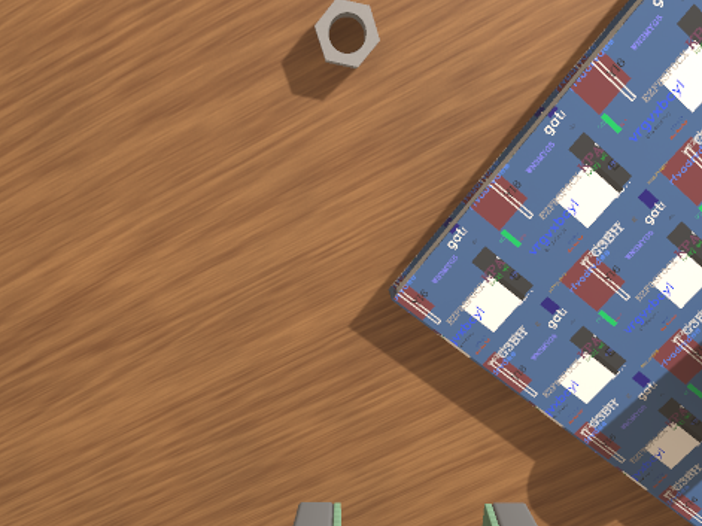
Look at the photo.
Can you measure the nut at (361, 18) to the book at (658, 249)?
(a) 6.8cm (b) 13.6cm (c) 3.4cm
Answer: (b)
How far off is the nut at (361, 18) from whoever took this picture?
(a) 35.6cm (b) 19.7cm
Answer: (b)
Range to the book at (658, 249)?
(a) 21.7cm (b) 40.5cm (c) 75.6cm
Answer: (a)
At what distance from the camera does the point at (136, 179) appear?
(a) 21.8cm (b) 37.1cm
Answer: (a)
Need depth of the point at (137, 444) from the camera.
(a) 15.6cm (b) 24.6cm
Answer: (b)
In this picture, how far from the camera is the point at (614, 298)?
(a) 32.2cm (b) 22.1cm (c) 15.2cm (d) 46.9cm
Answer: (b)
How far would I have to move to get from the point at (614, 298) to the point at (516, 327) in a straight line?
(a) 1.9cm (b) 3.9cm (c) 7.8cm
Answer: (b)
